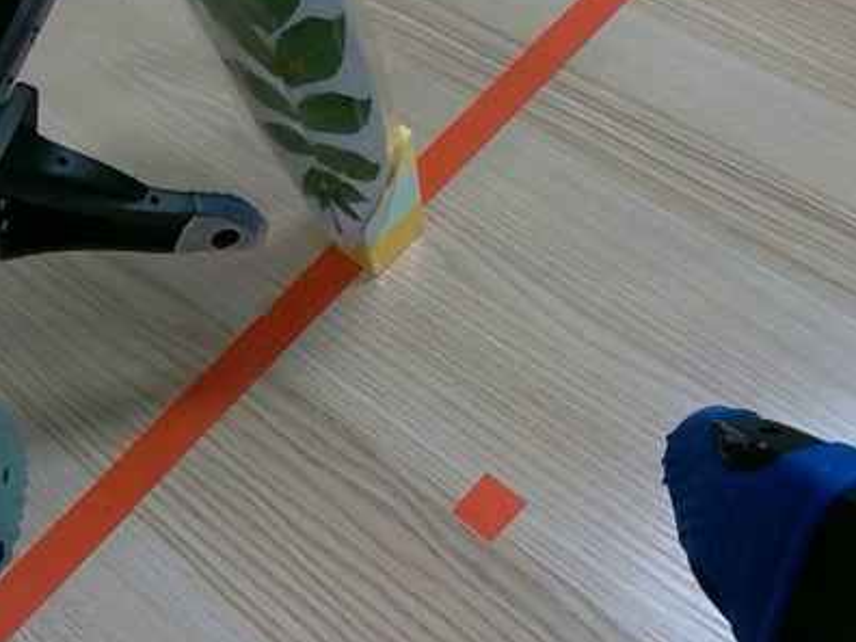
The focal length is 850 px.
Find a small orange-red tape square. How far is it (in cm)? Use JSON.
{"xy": [487, 504], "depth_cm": 31.8}
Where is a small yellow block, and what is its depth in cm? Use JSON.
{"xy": [392, 219], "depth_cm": 34.0}
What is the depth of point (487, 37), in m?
0.412
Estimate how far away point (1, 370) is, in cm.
35.7
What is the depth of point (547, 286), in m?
0.353
